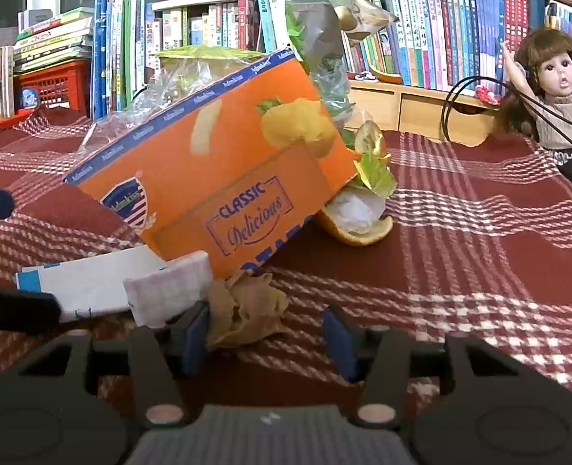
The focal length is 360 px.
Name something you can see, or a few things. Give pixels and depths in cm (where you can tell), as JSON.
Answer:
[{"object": "doll", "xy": [562, 91], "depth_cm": 37.1}, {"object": "orange peel", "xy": [356, 238], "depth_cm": 22.7}, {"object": "crumpled brown wrapper", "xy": [245, 312], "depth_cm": 15.5}, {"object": "packet", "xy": [81, 281]}, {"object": "chip box", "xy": [211, 165], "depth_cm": 17.2}]

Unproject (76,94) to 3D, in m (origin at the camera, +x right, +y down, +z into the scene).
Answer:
(-0.433, -0.284, 0.625)

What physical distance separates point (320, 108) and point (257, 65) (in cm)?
4.2

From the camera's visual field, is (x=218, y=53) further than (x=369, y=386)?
Yes

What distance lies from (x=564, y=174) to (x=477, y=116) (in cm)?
20.5

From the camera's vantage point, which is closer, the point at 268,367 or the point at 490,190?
the point at 268,367

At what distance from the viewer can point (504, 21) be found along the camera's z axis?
18.47 inches

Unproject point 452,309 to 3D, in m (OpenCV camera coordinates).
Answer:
(0.090, 0.042, 0.179)

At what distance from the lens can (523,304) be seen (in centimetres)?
17.8

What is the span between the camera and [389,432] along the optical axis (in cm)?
5.2

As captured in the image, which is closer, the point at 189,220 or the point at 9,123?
the point at 189,220

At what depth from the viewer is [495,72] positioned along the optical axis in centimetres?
51.9

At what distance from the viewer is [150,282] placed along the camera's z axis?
13.6 cm

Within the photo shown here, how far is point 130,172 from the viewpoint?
0.521ft

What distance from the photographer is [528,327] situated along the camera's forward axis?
16.0 cm

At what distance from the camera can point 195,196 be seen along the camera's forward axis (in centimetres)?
16.9

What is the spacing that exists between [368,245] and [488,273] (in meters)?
0.084

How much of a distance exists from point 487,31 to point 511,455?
666 mm
